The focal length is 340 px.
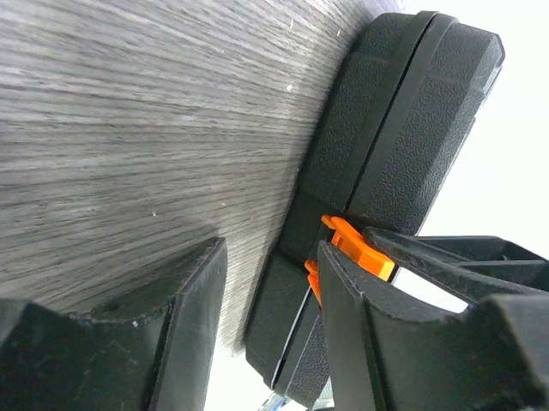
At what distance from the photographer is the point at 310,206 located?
19.0 centimetres

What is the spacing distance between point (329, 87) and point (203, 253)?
110mm

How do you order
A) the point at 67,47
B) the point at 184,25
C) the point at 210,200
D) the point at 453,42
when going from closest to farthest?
the point at 67,47 < the point at 184,25 < the point at 210,200 < the point at 453,42

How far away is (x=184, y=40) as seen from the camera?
90 mm

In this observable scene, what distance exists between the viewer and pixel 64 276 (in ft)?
0.298

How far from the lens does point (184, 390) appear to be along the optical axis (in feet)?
0.281

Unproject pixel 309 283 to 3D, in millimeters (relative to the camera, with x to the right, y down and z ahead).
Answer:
(19, 42, 185)

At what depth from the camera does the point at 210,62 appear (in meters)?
0.101

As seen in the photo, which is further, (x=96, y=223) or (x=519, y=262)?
(x=519, y=262)

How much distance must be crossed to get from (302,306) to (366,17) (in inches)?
6.34

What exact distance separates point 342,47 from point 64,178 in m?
0.142

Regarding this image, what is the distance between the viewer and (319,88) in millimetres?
167

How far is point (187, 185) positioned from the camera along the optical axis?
11.7 cm

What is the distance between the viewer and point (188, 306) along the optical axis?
0.285 feet

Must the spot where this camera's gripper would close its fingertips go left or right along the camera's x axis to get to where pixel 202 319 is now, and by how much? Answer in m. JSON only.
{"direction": "left", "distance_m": 0.020}

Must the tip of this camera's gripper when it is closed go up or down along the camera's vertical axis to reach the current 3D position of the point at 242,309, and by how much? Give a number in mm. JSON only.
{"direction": "down", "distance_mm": 47}

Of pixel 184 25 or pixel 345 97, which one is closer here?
pixel 184 25

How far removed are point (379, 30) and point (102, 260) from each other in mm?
167

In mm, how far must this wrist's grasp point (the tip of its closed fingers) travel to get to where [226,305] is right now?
58

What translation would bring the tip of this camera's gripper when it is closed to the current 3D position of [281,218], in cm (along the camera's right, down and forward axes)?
(0.6, -1.0, 4.8)

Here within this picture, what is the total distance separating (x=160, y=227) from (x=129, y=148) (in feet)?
0.109

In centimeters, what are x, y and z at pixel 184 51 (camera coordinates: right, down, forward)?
(-2.5, -4.2, 9.1)

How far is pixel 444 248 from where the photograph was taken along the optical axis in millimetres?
161

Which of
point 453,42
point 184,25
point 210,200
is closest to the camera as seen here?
point 184,25

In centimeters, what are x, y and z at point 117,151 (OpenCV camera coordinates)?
(-4.1, -1.5, 8.8)

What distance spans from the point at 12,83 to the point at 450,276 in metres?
0.143
